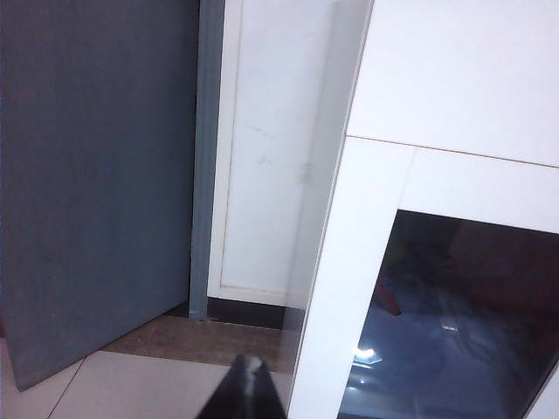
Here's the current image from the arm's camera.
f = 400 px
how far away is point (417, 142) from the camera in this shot roughly 39.3 cm
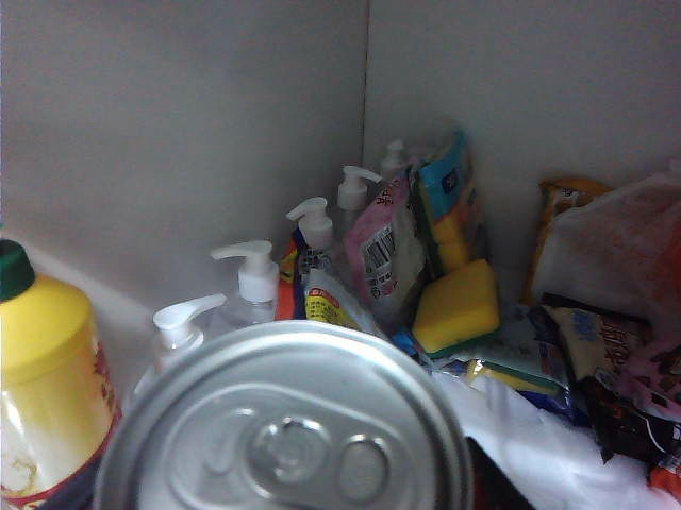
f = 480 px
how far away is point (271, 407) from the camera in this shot roughly 8.1 cm
